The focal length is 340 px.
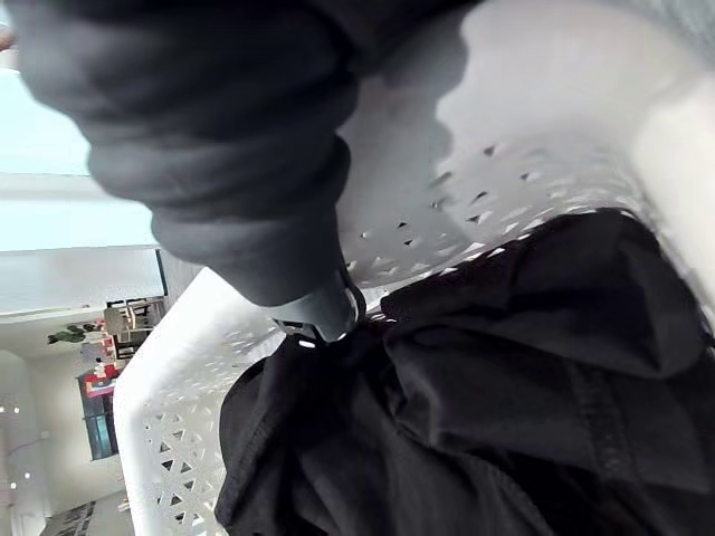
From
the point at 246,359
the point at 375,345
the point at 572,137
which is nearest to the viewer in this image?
the point at 572,137

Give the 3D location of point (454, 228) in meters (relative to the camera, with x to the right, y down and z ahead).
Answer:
(0.027, -0.013, 0.089)

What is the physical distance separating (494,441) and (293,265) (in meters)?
0.071

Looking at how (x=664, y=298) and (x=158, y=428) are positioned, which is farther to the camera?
(x=158, y=428)

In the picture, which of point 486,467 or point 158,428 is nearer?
point 486,467

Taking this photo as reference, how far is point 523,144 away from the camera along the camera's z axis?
6.6 cm

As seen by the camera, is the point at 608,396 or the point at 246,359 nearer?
the point at 608,396

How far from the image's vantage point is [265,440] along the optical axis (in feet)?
0.359

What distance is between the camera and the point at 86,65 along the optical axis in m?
0.036

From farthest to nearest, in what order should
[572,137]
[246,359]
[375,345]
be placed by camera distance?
[246,359], [375,345], [572,137]

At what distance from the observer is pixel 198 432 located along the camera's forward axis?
20.6cm

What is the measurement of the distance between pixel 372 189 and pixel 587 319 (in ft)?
0.234

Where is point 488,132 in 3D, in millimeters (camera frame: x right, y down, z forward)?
(25, -26, 60)

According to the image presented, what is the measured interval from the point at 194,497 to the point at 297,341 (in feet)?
0.502

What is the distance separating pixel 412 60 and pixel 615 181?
59 millimetres

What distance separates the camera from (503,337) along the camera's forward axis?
100 mm

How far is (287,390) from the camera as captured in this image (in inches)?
4.57

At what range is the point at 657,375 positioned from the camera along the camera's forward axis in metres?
0.081

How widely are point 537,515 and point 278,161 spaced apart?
10.1 cm

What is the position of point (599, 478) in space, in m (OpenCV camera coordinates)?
(0.061, 0.050, 0.082)

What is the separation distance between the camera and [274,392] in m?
0.115

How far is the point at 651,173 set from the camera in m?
0.062
